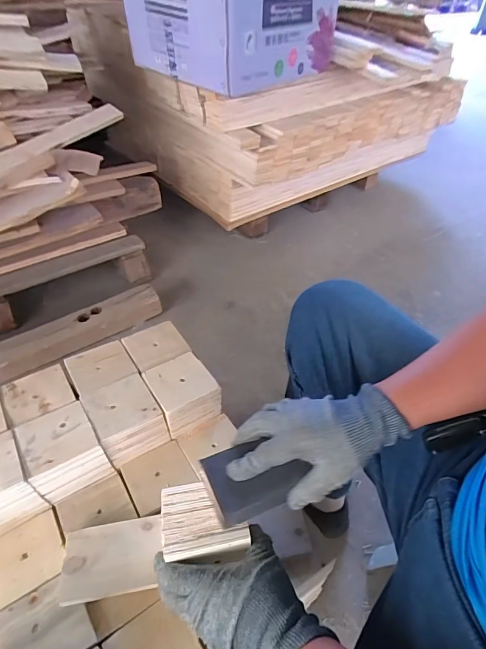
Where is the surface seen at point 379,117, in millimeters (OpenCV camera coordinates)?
(527, -770, 1511)

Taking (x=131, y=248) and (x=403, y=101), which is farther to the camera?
(x=403, y=101)

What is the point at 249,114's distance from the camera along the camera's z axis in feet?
3.804

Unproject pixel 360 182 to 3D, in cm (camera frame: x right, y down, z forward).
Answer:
(58.0, -67.1, 188.8)

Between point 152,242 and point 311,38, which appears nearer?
point 311,38

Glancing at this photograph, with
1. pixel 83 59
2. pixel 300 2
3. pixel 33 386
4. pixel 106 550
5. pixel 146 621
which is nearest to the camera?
pixel 146 621

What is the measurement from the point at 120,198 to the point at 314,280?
0.748 metres

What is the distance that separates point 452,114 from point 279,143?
116.3 cm

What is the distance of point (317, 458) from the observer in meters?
0.355

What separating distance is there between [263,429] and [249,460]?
39 mm

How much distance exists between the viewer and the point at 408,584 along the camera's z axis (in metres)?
0.307

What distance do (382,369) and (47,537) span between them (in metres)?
0.502

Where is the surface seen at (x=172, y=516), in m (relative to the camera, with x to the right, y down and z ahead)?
(-0.077, 0.214, 0.383)

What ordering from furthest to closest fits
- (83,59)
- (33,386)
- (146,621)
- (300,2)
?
(83,59)
(300,2)
(33,386)
(146,621)

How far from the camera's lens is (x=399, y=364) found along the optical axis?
487 mm

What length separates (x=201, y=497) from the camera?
1.304 ft

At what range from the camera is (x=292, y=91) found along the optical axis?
1.228 meters

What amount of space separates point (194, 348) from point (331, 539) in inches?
26.34

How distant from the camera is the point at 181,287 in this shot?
1.387 metres

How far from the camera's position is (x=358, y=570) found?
2.208ft

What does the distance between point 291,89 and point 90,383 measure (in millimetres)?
1090

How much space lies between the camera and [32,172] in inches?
38.77

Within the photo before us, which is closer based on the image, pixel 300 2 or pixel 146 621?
pixel 146 621
